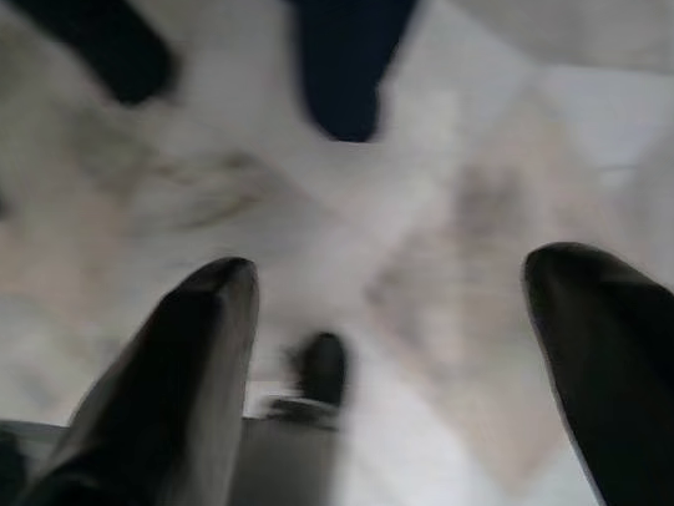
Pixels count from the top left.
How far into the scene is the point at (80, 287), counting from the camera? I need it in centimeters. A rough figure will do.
Along the camera's viewing axis, the point at (80, 287) is 78 centimeters out.
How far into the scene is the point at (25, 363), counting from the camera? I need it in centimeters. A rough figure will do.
Along the camera's viewing axis, the point at (25, 363) is 77 centimeters out.
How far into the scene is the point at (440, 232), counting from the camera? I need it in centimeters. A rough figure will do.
Along the camera's viewing axis, the point at (440, 232) is 64 centimeters out.
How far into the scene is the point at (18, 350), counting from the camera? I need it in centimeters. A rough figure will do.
Along the camera's viewing axis, the point at (18, 350) is 78 centimeters out.
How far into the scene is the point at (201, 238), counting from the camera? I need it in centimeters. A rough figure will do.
Along the camera's viewing axis, the point at (201, 238) is 74 centimeters out.
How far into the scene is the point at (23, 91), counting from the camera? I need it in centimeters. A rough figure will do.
Along the camera's viewing axis, the point at (23, 91) is 81 centimeters out.
